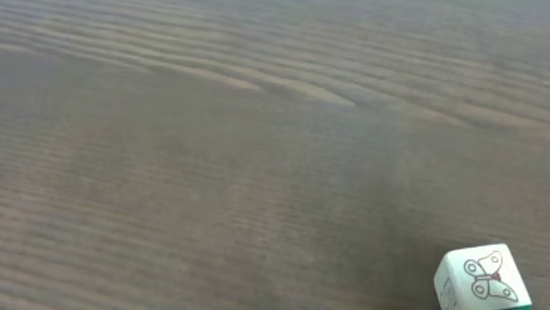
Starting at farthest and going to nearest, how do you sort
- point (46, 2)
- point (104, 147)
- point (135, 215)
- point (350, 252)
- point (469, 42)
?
point (46, 2), point (469, 42), point (104, 147), point (135, 215), point (350, 252)

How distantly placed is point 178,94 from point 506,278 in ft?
0.740

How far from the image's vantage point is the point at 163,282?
234 millimetres

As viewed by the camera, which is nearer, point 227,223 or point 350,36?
point 227,223

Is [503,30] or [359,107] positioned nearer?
[359,107]

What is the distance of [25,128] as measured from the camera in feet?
1.011

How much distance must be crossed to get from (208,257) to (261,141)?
80 millimetres

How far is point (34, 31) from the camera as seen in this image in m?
0.374

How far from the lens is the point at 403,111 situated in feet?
0.993

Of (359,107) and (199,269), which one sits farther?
(359,107)

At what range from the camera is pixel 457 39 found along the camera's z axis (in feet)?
1.161

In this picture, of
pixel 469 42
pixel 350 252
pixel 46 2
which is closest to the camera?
pixel 350 252

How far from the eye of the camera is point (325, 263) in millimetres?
234

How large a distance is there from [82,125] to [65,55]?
2.84 inches

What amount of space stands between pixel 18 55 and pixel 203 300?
229 millimetres

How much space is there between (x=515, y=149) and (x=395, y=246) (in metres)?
0.108

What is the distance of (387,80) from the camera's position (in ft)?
1.062

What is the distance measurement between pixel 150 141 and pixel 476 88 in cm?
21.3

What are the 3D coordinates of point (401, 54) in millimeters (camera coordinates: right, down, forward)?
(91, -73, 343)

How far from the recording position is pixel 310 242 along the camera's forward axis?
0.795ft

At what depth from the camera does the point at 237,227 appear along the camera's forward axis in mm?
252

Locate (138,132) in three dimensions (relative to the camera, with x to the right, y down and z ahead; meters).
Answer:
(-0.078, -0.013, 0.301)

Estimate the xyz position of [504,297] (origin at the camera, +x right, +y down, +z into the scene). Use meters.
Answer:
(0.094, 0.059, 0.183)
